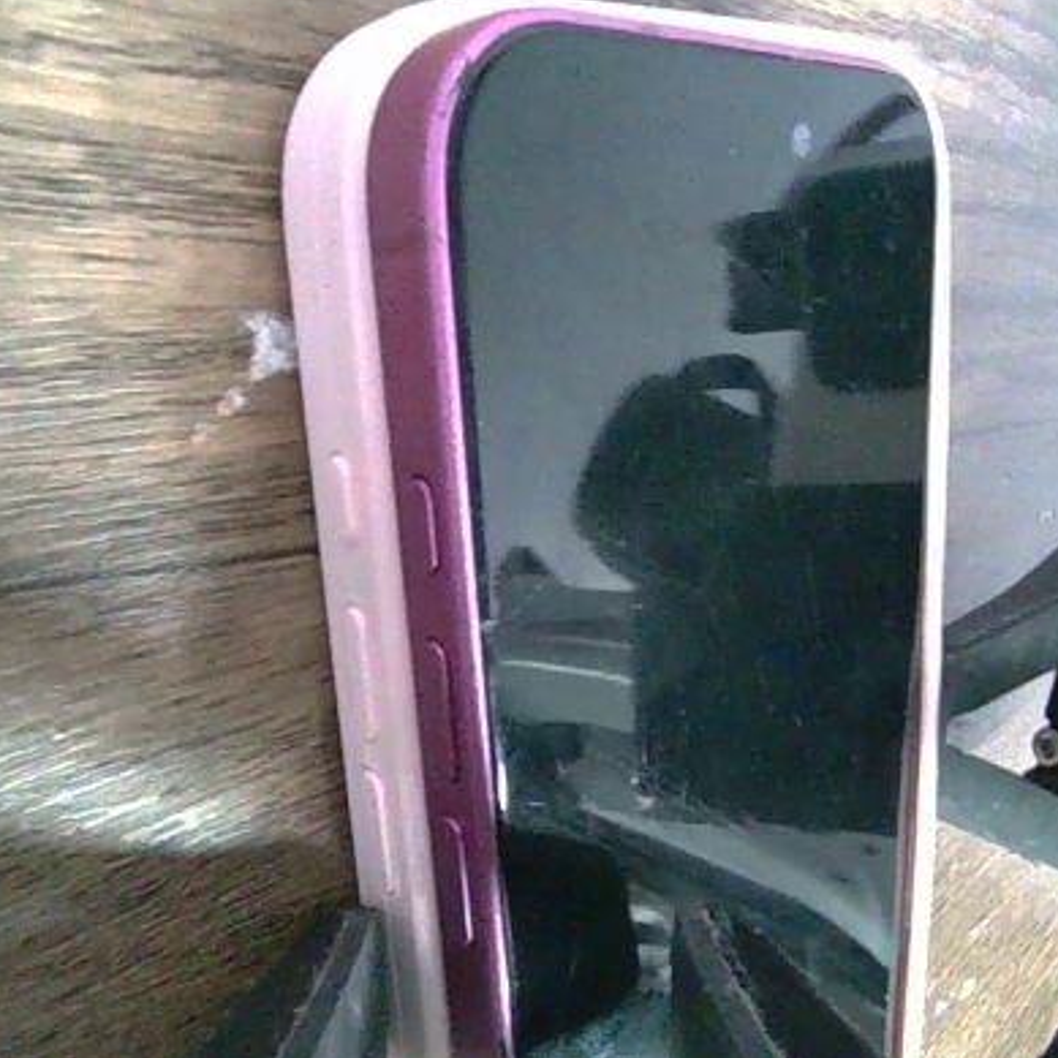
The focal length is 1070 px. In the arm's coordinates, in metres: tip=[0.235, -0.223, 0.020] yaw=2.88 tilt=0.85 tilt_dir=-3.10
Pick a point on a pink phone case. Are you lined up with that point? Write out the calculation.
Pink phone case: pixel (368, 137)
Going straight down, the gripper lands at: (529, 971)
Offset right in the picture ≈ -0.011 m
Offset up in the picture ≈ 0.068 m
Picture right, in the arm's axes = (cos(yaw), sin(yaw)) = (cos(2.88), sin(2.88)) = (-0.966, 0.259)
Picture up, in the arm's axes = (-sin(yaw), cos(yaw)) = (-0.259, -0.966)
Move = offset right · picture right + offset up · picture up = -0.011 · (-0.966, 0.259) + 0.068 · (-0.259, -0.966) = (-0.007, -0.069) m
New position = tip + move = (0.235, -0.223) + (-0.007, -0.069) = (0.228, -0.292) m
Length of the move = √((-0.007)² + (-0.069)²) = 0.069 m
Lined up (within 0.02 m)? 0.069 ≥ 0.02, so no
